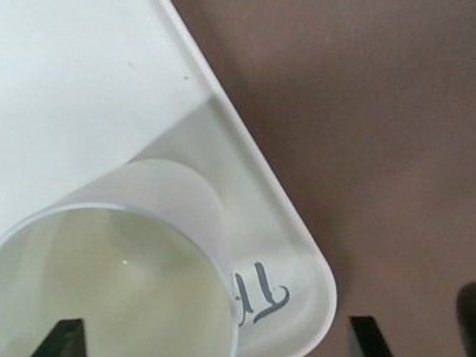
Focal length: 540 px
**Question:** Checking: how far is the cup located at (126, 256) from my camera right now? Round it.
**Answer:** 23 centimetres

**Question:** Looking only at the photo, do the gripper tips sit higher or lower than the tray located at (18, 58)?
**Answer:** Lower

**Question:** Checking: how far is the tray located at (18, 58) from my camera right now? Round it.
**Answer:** 21 centimetres

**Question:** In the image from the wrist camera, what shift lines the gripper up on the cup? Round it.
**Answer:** Left 4 centimetres and up 0 centimetres

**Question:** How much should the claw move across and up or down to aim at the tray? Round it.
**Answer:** Left 8 centimetres and up 9 centimetres

